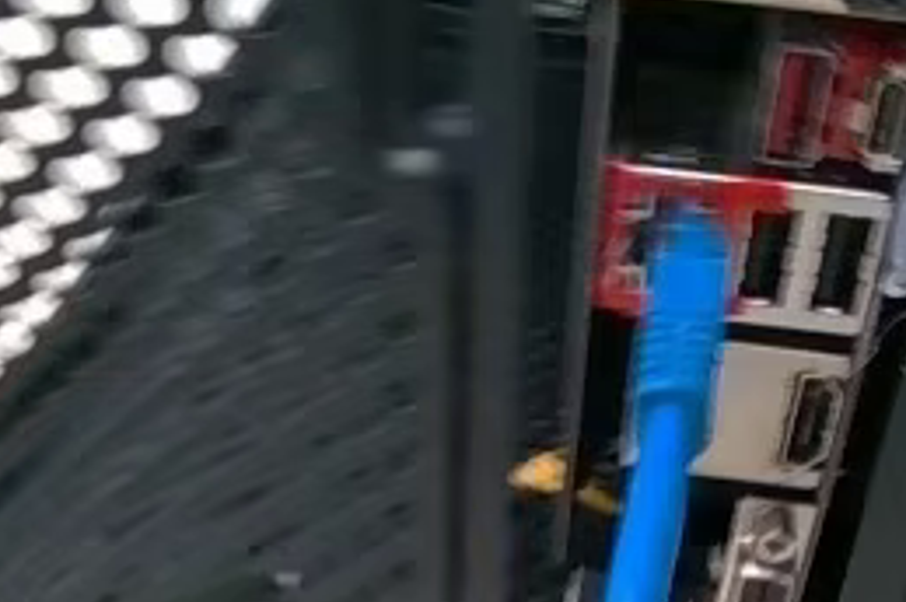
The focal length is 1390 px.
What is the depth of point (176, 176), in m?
0.162
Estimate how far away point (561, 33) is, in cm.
14.8
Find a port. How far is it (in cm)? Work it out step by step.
Pixel: (802, 71)
Endpoints: (788, 162), (807, 51)
Apparent size = sqrt((807 - 788)**2 + (162 - 51)**2) = 113 px
Actual size ~ 1.2 cm
Distance = focal length * actual size / apparent size = 1390 * 1.2 / 113 = 14.8 cm
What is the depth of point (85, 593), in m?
0.212
